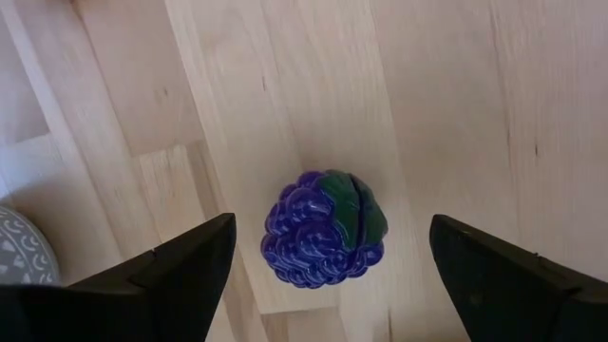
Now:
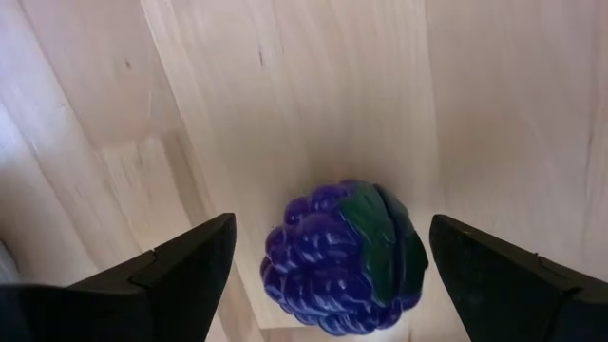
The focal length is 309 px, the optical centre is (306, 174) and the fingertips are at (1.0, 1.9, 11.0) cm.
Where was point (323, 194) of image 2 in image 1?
[307, 177]
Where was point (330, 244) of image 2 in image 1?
[311, 208]
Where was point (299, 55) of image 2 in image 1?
[292, 83]
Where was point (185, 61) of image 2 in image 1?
[208, 89]
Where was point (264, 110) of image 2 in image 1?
[266, 123]
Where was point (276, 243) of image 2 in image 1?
[272, 215]
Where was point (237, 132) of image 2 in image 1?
[245, 140]
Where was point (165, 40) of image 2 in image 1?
[195, 74]
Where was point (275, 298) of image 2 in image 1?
[272, 263]
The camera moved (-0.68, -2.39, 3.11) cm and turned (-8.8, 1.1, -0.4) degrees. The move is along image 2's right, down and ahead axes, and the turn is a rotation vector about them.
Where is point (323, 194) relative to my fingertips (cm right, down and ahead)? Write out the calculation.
Same point in image 1: (307, 177)
Lens distortion: small
Without the rotation = (307, 177) rotated by (8.8, -1.1, 0.4) degrees = (301, 129)
Parallax in y = 129 - 194 = -65 px
Pixels from centre = 129 - 174 = -45 px
Depth = (focal length * move down - pixels from centre * move ahead) / parallax = (309 * (-2.39) - (-45) * 3.11) / (-65) = (-738.51 - (-139.95)) / (-65) = -598.56 / (-65) = 9.2 cm
Right of the camera = (x - centre x) * depth / focal length = (323 - 306) * 9.2 / 309 = 0.5 cm
Down from the camera = (y - centre y) * depth / focal length = (194 - 174) * 9.2 / 309 = 0.6 cm
Offset = (right, down, depth) - fingertips = (0.5, 0.6, 9.2) - (1.0, 1.9, 11.0) = (-0.5, -1.3, -1.8) cm
Between the fingers? no
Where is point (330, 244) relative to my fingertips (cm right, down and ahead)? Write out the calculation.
Same point in image 1: (311, 208)
Lens distortion: small
Without the rotation = (311, 208) rotated by (8.8, -1.1, 0.4) degrees = (305, 160)
Parallax in y = 160 - 244 = -84 px
Pixels from centre = 160 - 174 = -14 px
Depth = (focal length * move down - pixels from centre * move ahead) / parallax = (309 * (-2.39) - (-14) * 3.11) / (-84) = (-738.51 - (-43.54)) / (-84) = -694.97 / (-84) = 8.3 cm
Right of the camera = (x - centre x) * depth / focal length = (330 - 306) * 8.3 / 309 = 0.6 cm
Down from the camera = (y - centre y) * depth / focal length = (244 - 174) * 8.3 / 309 = 1.9 cm
Offset = (right, down, depth) - fingertips = (0.6, 1.9, 8.3) - (1.0, 1.9, 11.0) = (-0.4, 0.0, -2.7) cm
Between the fingers? yes
